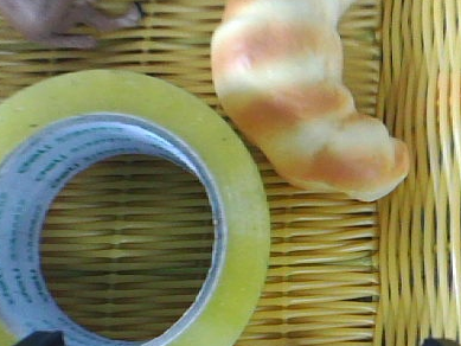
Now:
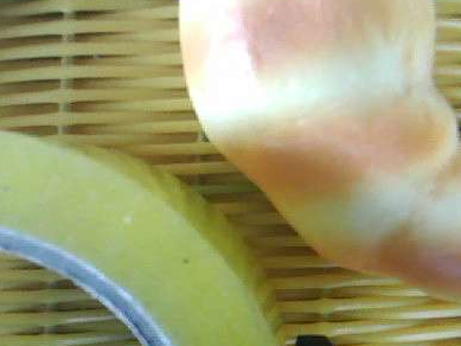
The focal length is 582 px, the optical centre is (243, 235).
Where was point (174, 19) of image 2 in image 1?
[205, 55]
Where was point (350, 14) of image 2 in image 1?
[296, 40]
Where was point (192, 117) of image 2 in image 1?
[212, 109]
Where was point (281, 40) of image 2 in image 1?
[263, 51]
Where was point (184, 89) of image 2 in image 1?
[208, 93]
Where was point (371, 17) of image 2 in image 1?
[306, 42]
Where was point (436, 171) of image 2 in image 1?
[340, 117]
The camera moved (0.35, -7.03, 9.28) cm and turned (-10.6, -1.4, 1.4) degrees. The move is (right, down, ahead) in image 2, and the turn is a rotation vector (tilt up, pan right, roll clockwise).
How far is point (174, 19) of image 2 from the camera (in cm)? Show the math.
Same point in image 1: (205, 55)
Lens distortion: small
With the camera's turn undone = (205, 55) rotated by (10.6, 1.4, -1.4) degrees = (211, -70)
Parallax in y = -70 − 19 = -89 px
Pixels from centre = -70 − 235 = -305 px
Depth = (focal length × move down − pixels from centre × move ahead) ÷ parallax = (582 × (-7.03) − (-305) × 9.28) ÷ (-89) = (-4091.46 − (-2830.4)) ÷ (-89) = -1261.06 ÷ (-89) = 14.2 cm
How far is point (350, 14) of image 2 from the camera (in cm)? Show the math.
Same point in image 1: (296, 40)
Lens distortion: small
With the camera's turn undone = (296, 40) rotated by (10.6, 1.4, -1.4) degrees = (309, -92)
Parallax in y = -92 − 14 = -106 px
Pixels from centre = -92 − 235 = -327 px
Depth = (focal length × move down − pixels from centre × move ahead) ÷ parallax = (582 × (-7.03) − (-327) × 9.28) ÷ (-106) = (-4091.46 − (-3034.56)) ÷ (-106) = -1056.9 ÷ (-106) = 10.0 cm
